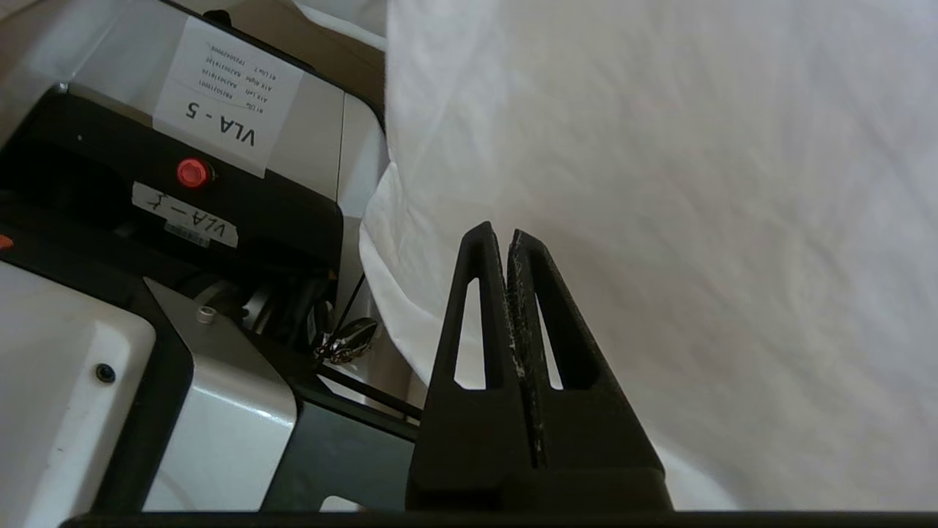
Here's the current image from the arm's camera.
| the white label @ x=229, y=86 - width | 10.8 cm |
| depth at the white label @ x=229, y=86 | 40.7 cm |
